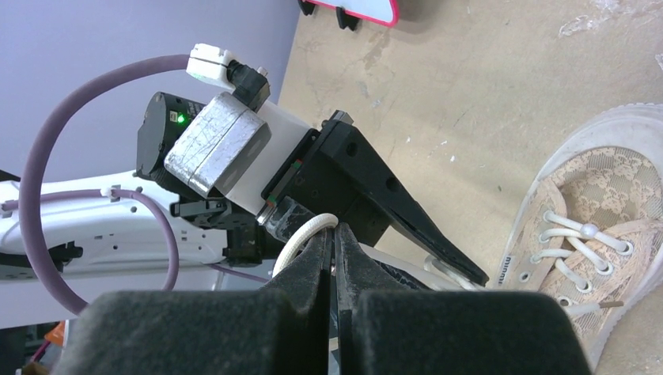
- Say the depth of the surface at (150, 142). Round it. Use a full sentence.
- Along the camera's viewing axis, the surface at (150, 142) is 22 centimetres out.
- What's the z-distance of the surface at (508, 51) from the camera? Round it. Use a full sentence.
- The picture puts the surface at (508, 51) at a depth of 32 centimetres.
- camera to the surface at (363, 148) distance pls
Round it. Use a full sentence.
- The depth of the surface at (363, 148) is 19 centimetres.
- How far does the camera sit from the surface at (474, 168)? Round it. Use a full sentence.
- The estimated depth of the surface at (474, 168) from the camera is 34 centimetres.
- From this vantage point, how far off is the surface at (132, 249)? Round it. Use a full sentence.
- The camera's distance to the surface at (132, 249) comes out to 45 centimetres.
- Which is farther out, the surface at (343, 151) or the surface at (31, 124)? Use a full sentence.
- Of the pair the surface at (343, 151) and the surface at (31, 124), the one farther out is the surface at (31, 124).
